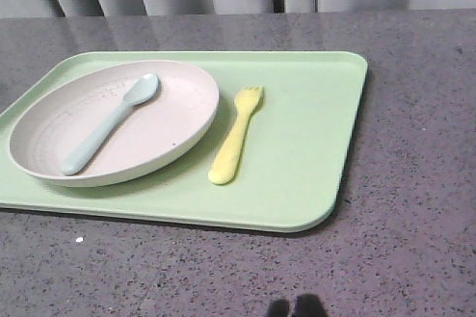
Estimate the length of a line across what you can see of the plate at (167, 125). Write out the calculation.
Real span ≈ 19.2 cm
Opposite edges: (12, 161), (217, 88)
Span in the image = √((217 - 12)² + (161 - 88)²) = 218 px
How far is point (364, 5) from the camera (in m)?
0.637
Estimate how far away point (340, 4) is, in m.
0.640
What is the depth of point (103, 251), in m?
0.361
